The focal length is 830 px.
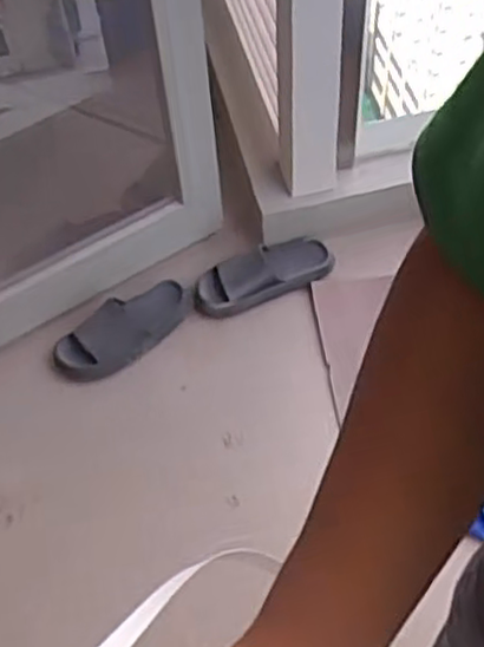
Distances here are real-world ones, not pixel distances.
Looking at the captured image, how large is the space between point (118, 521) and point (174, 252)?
516 millimetres

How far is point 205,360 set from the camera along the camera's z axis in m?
1.55

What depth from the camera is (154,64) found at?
1.56m

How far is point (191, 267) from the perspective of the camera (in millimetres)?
1656

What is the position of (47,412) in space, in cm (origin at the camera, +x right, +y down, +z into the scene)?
(-34.9, 15.9, 151.6)

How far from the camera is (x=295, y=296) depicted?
1.59 metres

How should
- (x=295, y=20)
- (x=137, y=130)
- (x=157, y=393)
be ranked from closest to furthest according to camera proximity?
(x=295, y=20) < (x=157, y=393) < (x=137, y=130)

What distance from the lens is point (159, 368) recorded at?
1.55 metres

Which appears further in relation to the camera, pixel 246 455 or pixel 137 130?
pixel 137 130

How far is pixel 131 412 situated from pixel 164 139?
62.9 cm

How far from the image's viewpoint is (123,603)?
1381 millimetres

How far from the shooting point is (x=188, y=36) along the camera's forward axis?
54.31 inches

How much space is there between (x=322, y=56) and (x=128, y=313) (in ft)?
1.95

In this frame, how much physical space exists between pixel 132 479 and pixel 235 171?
2.006 feet

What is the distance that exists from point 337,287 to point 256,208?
233mm

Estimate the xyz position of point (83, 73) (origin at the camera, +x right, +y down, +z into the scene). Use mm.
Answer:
(-292, -460, 1511)

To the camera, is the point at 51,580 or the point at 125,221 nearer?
the point at 51,580

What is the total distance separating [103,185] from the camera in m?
1.87

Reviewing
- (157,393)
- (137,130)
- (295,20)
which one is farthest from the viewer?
(137,130)

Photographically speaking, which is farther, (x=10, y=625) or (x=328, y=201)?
(x=328, y=201)

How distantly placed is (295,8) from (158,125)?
52.4 cm

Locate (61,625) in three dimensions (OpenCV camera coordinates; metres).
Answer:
(-0.287, 0.480, 1.365)

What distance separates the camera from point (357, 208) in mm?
1599
